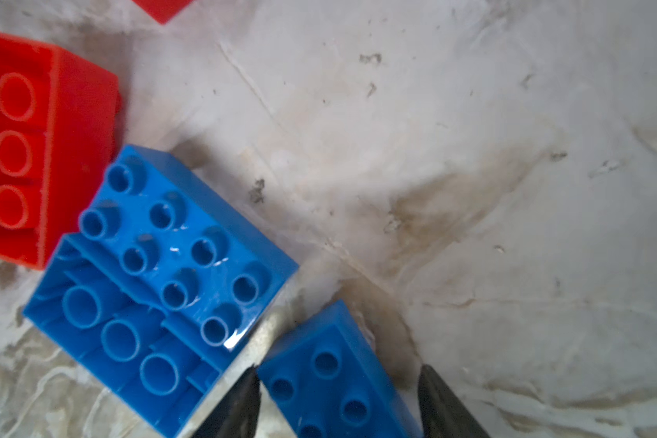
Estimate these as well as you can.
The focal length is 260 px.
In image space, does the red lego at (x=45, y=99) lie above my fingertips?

yes

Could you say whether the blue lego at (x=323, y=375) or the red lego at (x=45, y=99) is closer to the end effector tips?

blue lego

